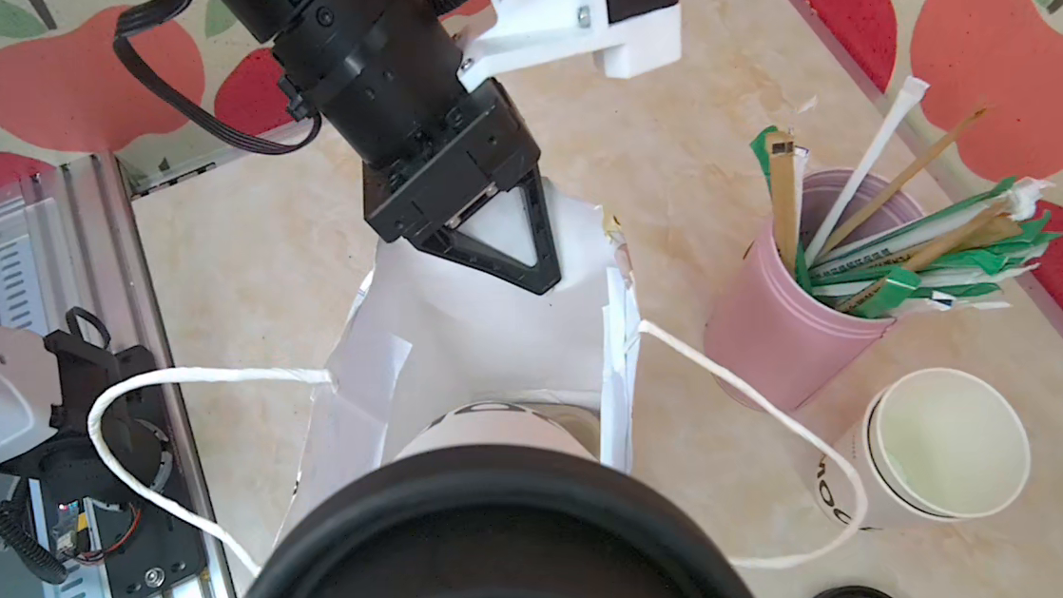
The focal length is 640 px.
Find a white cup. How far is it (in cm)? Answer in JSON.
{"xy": [939, 448], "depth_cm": 41.6}
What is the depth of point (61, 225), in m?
0.611
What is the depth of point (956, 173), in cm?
61.7
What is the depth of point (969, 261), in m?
0.353
